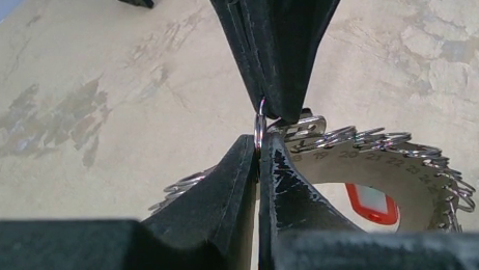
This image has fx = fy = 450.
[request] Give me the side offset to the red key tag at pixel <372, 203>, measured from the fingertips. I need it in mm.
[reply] 46 millimeters to the right.
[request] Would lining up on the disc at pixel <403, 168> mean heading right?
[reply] Yes.
